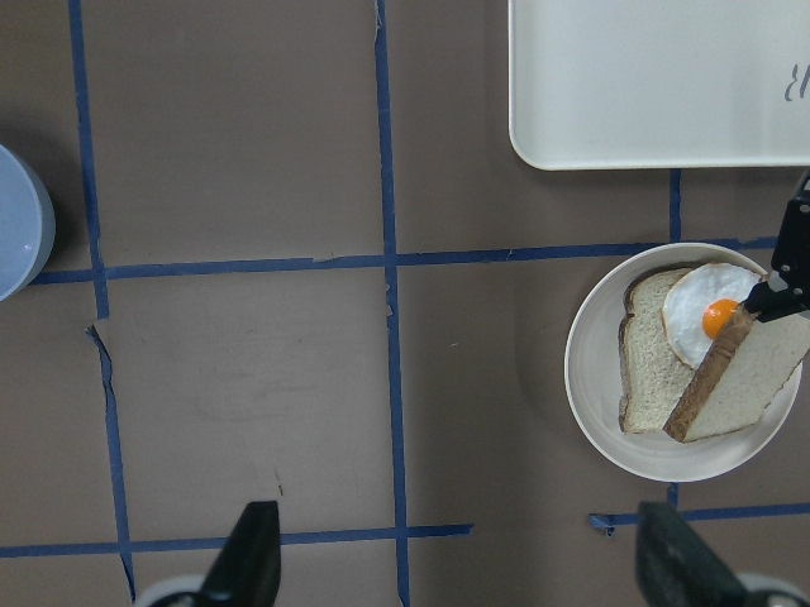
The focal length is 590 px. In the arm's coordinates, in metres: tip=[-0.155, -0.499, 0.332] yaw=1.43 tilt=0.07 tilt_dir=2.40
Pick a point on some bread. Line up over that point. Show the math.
Bread: at (656, 378)
Spot straight below the gripper: (411, 350)
Offset right in the picture ≈ 0.202 m
Offset up in the picture ≈ -0.026 m
Picture right, in the arm's axes = (cos(yaw), sin(yaw)) = (cos(1.43), sin(1.43)) = (0.140, 0.990)
Picture up, in the arm's axes = (-sin(yaw), cos(yaw)) = (-0.990, 0.140)
Move = offset right × picture right + offset up × picture up = 0.202 × (0.140, 0.990) + (-0.026) × (-0.990, 0.140) = (0.054, 0.196) m
Target = tip + move = (-0.155, -0.499) + (0.054, 0.196) = (-0.101, -0.303) m
Length of the move = √(0.054² + 0.196²) = 0.203 m
Lined up to begin with (within 0.02 m)? 0.203 ≥ 0.02, so no
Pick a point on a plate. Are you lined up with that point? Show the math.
Plate: at (653, 455)
Spot straight below the gripper: (411, 350)
Offset right in the picture ≈ 0.204 m
Offset up in the picture ≈ -0.094 m
Picture right, in the arm's axes = (cos(yaw), sin(yaw)) = (cos(1.43), sin(1.43)) = (0.140, 0.990)
Picture up, in the arm's axes = (-sin(yaw), cos(yaw)) = (-0.990, 0.140)
Move = offset right × picture right + offset up × picture up = 0.204 × (0.140, 0.990) + (-0.094) × (-0.990, 0.140) = (0.122, 0.189) m
Target = tip + move = (-0.155, -0.499) + (0.122, 0.189) = (-0.033, -0.310) m
Length of the move = √(0.122² + 0.189²) = 0.225 m
Lined up (within 0.02 m)? 0.225 ≥ 0.02, so no
